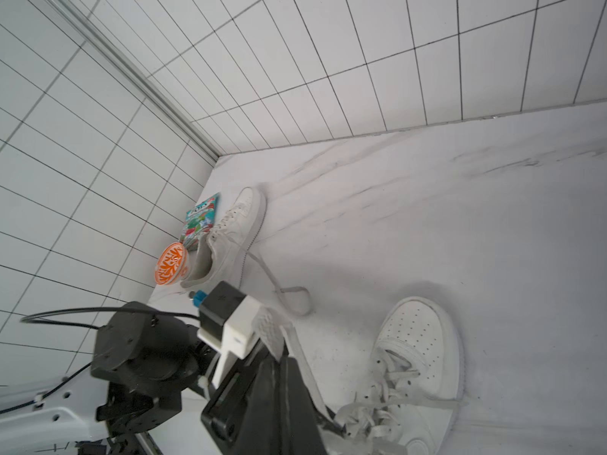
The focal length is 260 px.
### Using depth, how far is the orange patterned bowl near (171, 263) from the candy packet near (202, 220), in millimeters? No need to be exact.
Approx. 138 mm

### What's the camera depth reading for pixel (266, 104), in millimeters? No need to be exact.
Approx. 631 mm

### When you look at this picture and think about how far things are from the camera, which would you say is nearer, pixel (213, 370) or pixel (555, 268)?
Pixel (213, 370)

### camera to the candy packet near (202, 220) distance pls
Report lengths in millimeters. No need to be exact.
Approx. 705 mm

